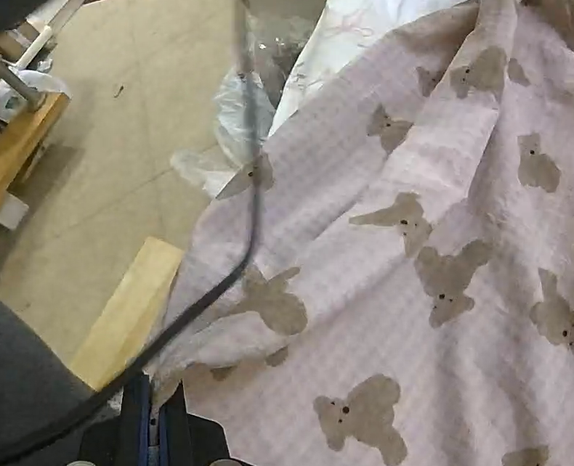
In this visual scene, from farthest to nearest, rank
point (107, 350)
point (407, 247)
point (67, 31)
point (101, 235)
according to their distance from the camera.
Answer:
point (67, 31), point (101, 235), point (107, 350), point (407, 247)

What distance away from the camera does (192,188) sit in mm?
1015

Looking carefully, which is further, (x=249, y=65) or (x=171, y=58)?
(x=171, y=58)

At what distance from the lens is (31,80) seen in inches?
50.15

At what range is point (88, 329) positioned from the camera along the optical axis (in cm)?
93.3

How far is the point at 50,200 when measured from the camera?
1199 millimetres

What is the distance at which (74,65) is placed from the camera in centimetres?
158.0

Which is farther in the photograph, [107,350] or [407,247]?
[107,350]

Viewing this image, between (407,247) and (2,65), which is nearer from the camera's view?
(407,247)

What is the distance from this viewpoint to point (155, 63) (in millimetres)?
1339

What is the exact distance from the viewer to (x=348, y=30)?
0.33 meters

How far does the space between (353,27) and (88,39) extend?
5.635 feet

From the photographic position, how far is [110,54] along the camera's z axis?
1.50 m

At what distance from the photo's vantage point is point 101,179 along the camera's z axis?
45.34 inches

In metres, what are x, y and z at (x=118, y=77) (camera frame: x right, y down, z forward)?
(-0.545, -0.545, 1.388)

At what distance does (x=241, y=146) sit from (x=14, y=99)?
34.39 inches

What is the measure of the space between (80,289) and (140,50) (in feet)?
2.95

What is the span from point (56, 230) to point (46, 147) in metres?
0.41

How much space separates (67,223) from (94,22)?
114.5 cm

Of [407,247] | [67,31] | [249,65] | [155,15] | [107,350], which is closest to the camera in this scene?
[407,247]

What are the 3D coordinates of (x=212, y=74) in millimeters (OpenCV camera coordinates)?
(-188, -446, 1192)

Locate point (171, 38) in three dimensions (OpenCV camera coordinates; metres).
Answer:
(-0.352, -0.662, 1.380)

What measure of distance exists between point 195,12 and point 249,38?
2.111ft
